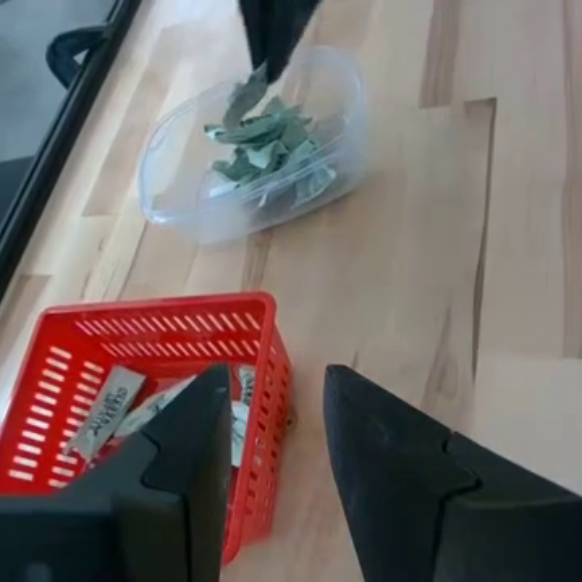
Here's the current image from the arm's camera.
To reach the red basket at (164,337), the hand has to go left.
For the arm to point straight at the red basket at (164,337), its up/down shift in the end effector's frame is 6.3 centimetres down.
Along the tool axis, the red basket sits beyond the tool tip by 16.6 centimetres.
